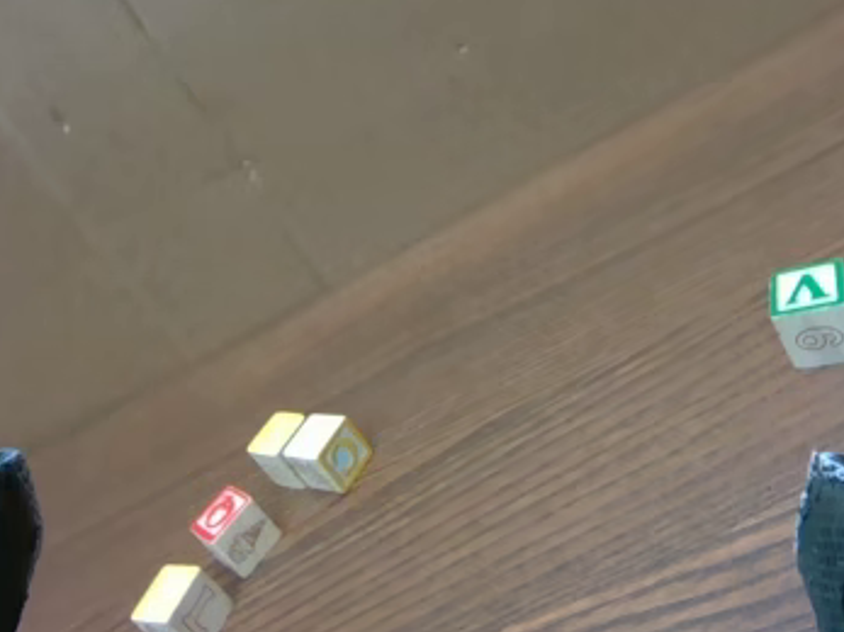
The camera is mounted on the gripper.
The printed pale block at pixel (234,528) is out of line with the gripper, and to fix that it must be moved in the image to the right.
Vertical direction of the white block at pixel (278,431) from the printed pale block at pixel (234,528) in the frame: up
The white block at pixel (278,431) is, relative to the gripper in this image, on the left.
